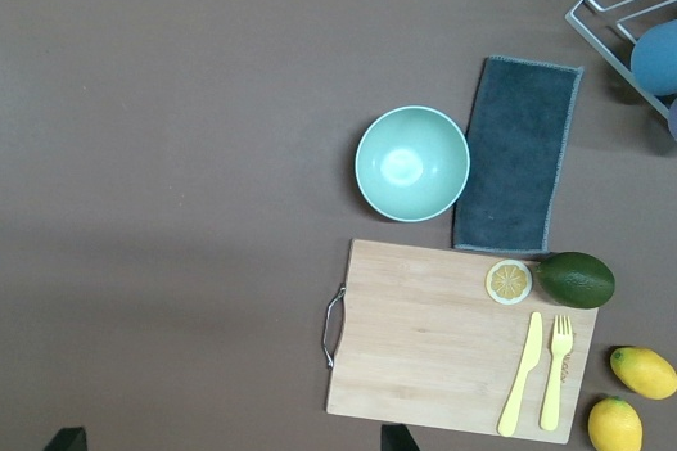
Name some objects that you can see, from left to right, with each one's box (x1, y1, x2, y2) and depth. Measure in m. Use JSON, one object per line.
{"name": "wooden cutting board", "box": [326, 240, 597, 443], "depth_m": 0.644}
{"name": "teal bowl", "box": [356, 105, 470, 222], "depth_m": 0.611}
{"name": "dark blue cloth", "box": [453, 57, 583, 254], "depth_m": 0.611}
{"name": "lemon half", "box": [486, 260, 532, 305], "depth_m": 0.629}
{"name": "yellow knife", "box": [497, 312, 542, 437], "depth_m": 0.642}
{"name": "green avocado", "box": [534, 252, 615, 308], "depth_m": 0.573}
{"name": "yellow fork", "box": [541, 315, 573, 430], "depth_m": 0.635}
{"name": "yellow lemon", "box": [610, 347, 677, 400], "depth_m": 0.614}

